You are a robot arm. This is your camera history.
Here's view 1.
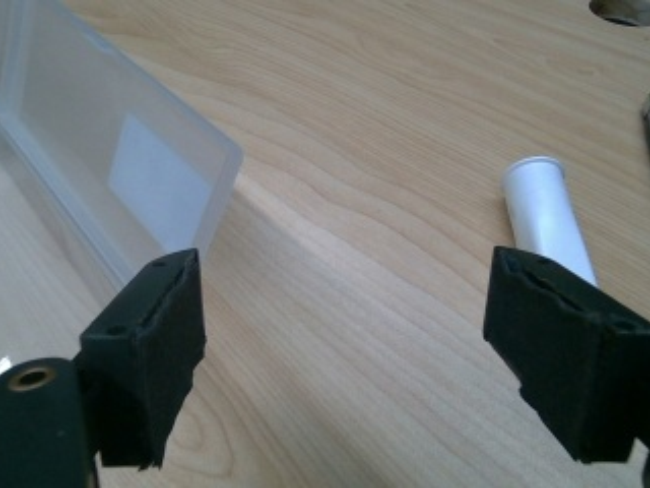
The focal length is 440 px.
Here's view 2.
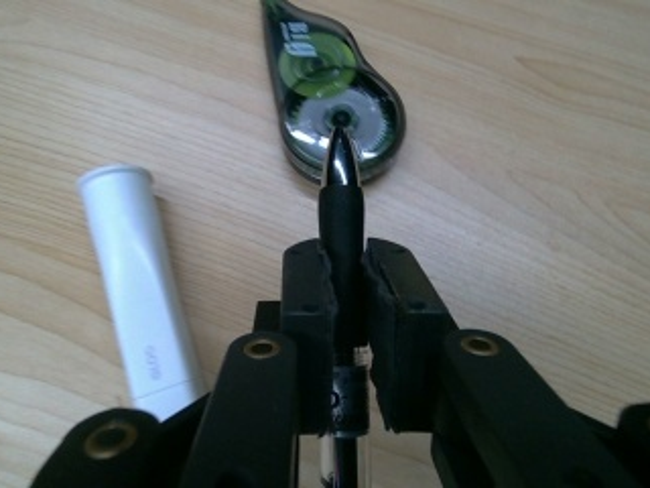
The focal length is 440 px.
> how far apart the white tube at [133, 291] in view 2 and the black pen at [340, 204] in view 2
0.081m
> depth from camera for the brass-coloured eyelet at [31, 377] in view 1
0.062m
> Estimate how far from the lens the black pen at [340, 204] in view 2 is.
0.100m
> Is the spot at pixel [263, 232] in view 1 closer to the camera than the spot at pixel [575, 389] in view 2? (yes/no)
No
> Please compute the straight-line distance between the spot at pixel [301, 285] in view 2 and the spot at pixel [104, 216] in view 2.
0.094m
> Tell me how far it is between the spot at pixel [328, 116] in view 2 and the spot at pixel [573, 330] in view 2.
0.121m
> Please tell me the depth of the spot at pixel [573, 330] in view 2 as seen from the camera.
0.166m
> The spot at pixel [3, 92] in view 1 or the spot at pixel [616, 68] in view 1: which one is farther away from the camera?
The spot at pixel [616, 68] in view 1
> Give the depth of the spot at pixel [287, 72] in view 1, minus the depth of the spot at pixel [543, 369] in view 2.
0.118m
